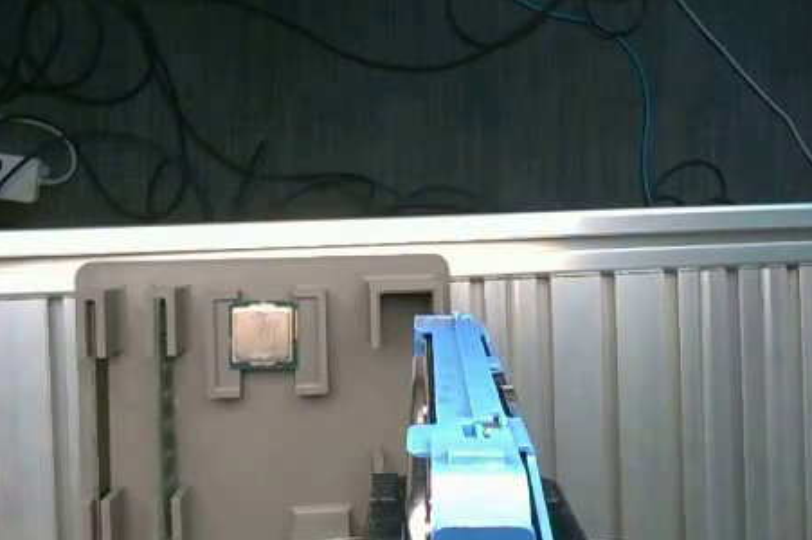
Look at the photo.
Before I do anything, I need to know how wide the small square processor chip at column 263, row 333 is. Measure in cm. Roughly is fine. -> roughly 3 cm
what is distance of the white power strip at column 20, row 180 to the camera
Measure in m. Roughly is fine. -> Roughly 1.16 m from the viewpoint.
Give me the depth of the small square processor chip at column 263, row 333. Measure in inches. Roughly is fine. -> The small square processor chip at column 263, row 333 sits about 15 in away.
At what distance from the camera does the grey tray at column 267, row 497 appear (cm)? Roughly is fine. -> Somewhere near 40 cm.
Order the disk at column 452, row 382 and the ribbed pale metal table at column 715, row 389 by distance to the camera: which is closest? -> The disk is in front.
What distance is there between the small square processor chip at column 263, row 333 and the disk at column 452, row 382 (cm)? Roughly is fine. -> Around 24 cm, point to point.
